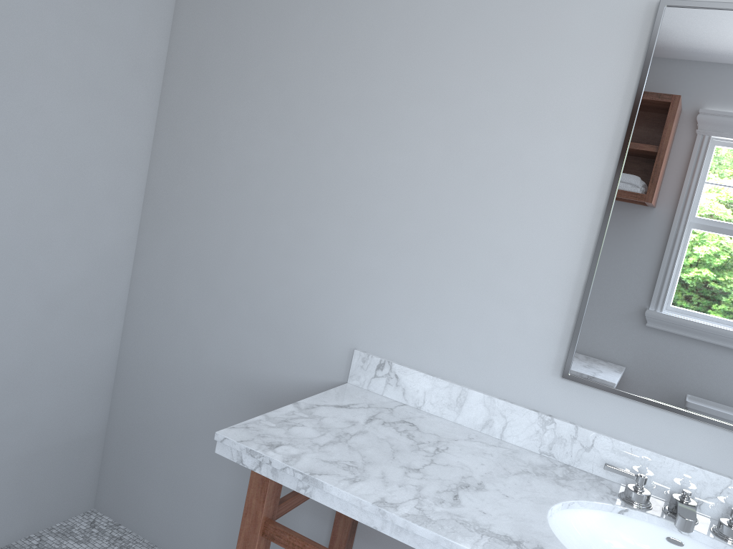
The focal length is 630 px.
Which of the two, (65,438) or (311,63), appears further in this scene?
(65,438)

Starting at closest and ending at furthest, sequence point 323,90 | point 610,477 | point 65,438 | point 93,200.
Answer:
point 610,477, point 323,90, point 93,200, point 65,438

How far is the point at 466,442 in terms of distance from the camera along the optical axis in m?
1.69

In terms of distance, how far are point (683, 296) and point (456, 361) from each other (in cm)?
62

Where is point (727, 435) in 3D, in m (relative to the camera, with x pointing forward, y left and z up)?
(1.53, -0.87, -0.39)

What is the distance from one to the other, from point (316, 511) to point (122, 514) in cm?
91

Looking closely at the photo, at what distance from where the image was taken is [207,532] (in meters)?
2.28

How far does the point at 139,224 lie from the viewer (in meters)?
2.39

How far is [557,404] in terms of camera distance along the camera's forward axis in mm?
1711

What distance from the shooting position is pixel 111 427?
2.49 m

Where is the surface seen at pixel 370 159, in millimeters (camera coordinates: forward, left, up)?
(1947, -12, 352)

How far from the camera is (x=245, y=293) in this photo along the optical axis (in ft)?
7.14

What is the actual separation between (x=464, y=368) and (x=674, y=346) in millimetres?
555

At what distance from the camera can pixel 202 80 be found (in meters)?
2.24

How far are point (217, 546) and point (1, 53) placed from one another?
1739 millimetres

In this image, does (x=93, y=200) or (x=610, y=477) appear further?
(x=93, y=200)

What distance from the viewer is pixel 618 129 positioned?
63.9 inches

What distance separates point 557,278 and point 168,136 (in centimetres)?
147

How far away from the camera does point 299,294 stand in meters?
2.08

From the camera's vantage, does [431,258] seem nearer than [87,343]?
Yes

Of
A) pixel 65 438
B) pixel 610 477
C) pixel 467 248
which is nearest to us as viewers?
pixel 610 477

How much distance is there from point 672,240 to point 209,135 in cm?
152

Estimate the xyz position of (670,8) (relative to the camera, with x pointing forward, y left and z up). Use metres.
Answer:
(1.54, -0.74, 0.64)
